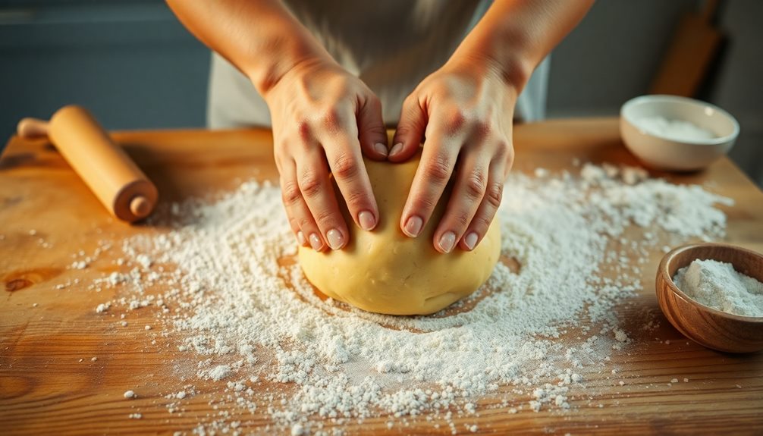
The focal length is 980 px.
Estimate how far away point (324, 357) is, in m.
0.814
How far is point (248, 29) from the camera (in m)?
0.912
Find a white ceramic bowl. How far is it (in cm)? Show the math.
Position in the image: (673, 145)
Opposite edges: (620, 126), (735, 138)
Span in pixels = sqrt((735 - 620)^2 + (138 - 126)^2) = 116 px
Actual span ≈ 12.5 cm
Distance from the camera = focal length * actual span / span in pixels = 980 * 12.5 / 116 = 105.6 cm
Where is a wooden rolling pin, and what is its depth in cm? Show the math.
Position in the image: (97, 161)
Opposite edges: (25, 118), (150, 211)
Span in pixels = sqrt((150 - 25)^2 + (211 - 118)^2) = 156 px
Actual span ≈ 15.9 cm
Distance from the camera = focal length * actual span / span in pixels = 980 * 15.9 / 156 = 99.9 cm
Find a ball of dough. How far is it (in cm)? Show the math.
Position in the image: (398, 256)
Opposite edges: (299, 250), (497, 259)
Span in pixels = sqrt((497 - 299)^2 + (259 - 250)^2) = 198 px
Actual span ≈ 17.1 cm
Distance from the camera = focal length * actual span / span in pixels = 980 * 17.1 / 198 = 84.6 cm
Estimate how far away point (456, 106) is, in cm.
82.7
